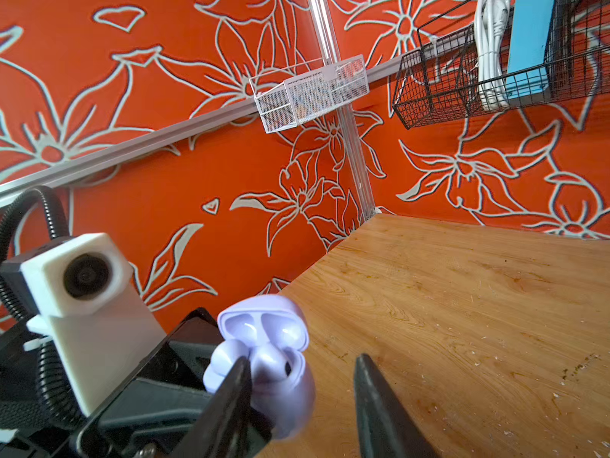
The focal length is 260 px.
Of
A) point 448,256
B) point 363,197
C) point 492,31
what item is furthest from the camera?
point 363,197

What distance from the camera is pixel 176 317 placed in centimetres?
59.4

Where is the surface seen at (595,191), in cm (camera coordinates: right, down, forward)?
(53.1, -6.6, 47.1)

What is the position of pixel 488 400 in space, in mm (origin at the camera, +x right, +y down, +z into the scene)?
(229, 199, 326)

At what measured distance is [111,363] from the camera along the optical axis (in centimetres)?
14.4

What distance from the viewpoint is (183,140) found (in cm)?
55.6

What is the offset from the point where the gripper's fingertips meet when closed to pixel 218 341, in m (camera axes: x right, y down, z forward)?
(-0.045, 0.009, 0.043)

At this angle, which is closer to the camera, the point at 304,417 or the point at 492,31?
the point at 304,417

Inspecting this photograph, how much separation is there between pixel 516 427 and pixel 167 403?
377mm

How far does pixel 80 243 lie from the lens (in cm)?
12.5

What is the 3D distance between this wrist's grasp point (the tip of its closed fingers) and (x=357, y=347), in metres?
0.399

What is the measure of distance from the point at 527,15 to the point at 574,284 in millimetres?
391

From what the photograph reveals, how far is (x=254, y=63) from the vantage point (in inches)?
24.53

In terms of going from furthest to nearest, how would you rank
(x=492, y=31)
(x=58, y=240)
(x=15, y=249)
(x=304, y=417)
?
(x=15, y=249) > (x=492, y=31) > (x=58, y=240) > (x=304, y=417)

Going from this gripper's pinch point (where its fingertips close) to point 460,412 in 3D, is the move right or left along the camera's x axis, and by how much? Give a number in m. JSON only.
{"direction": "right", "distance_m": 0.195}

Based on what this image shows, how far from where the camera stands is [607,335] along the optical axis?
0.343 metres

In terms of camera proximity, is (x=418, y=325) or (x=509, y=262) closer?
(x=418, y=325)

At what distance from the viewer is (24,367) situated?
16.4 cm

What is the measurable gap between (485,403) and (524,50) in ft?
1.475

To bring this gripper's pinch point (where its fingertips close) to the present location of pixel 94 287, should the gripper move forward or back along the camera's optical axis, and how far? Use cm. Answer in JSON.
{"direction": "forward", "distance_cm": 3.4}

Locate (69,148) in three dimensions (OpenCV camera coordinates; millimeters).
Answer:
(-420, -135, 450)

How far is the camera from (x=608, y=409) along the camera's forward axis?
285mm

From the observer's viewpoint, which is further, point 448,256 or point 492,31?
point 448,256

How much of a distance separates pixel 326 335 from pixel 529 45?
0.534 meters

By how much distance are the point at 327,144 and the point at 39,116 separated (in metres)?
0.641

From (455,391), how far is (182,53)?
0.737 meters

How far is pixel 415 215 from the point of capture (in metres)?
0.796
